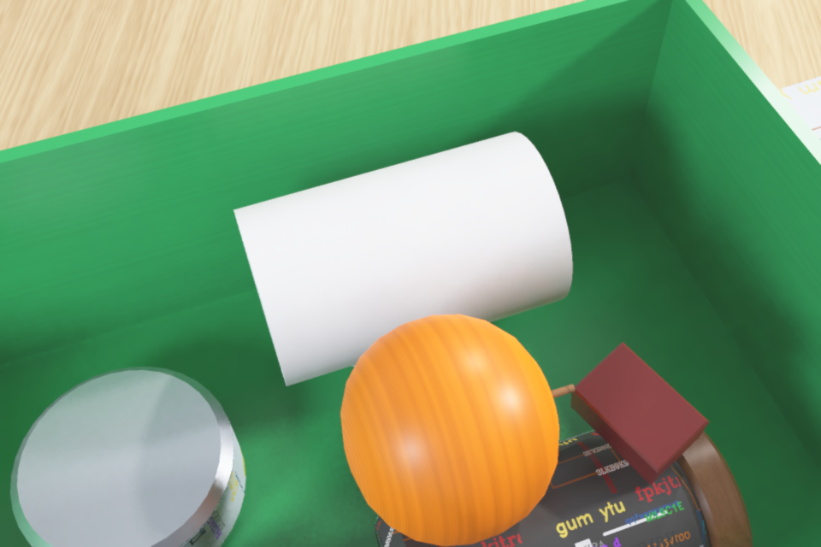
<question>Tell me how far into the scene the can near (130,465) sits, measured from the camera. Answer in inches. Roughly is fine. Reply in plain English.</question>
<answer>From the viewpoint of this photo, the can near (130,465) is 14 inches away.</answer>
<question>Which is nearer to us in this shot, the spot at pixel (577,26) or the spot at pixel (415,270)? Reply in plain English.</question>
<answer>Between the spot at pixel (415,270) and the spot at pixel (577,26), the nearer to the camera turns out to be the spot at pixel (415,270).</answer>
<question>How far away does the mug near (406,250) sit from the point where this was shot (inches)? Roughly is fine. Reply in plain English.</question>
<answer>The picture puts the mug near (406,250) at a depth of 13 inches.</answer>
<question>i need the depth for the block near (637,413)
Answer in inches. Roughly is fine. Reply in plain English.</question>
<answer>The block near (637,413) appears at a camera distance of 12 inches.</answer>
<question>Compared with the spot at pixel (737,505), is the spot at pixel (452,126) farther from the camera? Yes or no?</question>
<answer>Yes</answer>
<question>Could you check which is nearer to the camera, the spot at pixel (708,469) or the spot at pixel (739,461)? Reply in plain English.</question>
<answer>Of the spot at pixel (739,461) and the spot at pixel (708,469), the one nearer the lens is the spot at pixel (708,469).</answer>
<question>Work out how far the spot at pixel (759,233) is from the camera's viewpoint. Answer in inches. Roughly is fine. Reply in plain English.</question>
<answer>The spot at pixel (759,233) appears at a camera distance of 15 inches.</answer>
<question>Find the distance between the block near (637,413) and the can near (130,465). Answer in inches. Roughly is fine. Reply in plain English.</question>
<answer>The direct distance between the block near (637,413) and the can near (130,465) works out to 7 inches.</answer>
